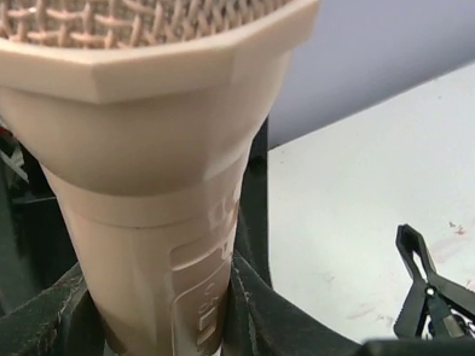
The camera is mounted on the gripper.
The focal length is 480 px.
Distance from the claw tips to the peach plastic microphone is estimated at 10 centimetres.
